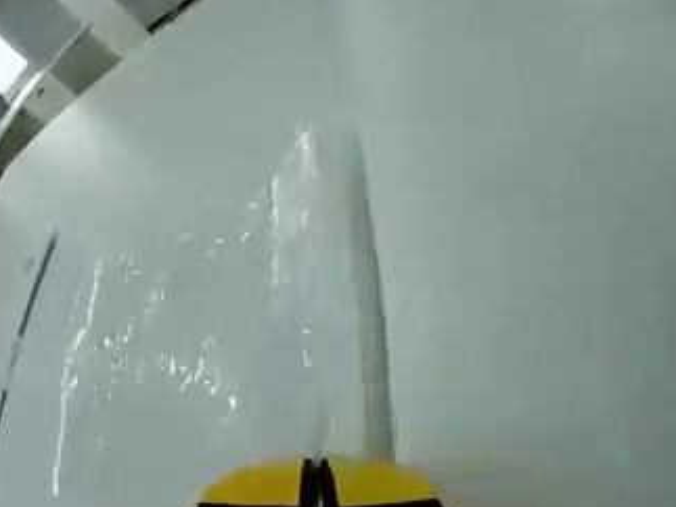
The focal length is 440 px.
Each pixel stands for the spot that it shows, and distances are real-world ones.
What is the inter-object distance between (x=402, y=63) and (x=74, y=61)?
14.546 feet

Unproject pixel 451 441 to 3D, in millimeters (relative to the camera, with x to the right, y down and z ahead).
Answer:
(39, 63, 137)

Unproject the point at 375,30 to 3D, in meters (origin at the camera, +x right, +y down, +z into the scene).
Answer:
(0.029, -0.162, 0.295)

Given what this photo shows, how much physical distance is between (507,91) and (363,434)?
17.4 centimetres

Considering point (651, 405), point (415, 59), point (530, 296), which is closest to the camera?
point (651, 405)

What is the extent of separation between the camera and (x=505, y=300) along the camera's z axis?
15.3cm

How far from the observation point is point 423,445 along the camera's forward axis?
140 millimetres

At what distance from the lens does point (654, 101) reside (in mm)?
156

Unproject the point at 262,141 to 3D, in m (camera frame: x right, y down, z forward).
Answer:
(-0.050, -0.075, 0.287)

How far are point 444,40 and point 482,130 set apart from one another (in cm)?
8.9

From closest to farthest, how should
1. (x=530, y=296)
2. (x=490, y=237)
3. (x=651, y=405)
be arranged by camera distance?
1. (x=651, y=405)
2. (x=530, y=296)
3. (x=490, y=237)

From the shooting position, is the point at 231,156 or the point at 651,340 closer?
the point at 651,340

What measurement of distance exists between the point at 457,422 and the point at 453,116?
147mm

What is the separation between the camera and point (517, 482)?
11.9 cm

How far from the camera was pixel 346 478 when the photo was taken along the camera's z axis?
3.70 inches

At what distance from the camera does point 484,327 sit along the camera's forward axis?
0.152 meters

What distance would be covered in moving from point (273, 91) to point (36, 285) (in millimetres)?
310

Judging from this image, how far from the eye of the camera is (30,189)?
1.977 feet

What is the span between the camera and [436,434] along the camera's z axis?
0.140m

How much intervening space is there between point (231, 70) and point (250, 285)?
0.257m

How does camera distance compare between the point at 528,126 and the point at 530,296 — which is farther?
the point at 528,126

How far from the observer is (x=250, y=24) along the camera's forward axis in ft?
1.429

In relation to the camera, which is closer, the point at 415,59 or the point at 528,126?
the point at 528,126
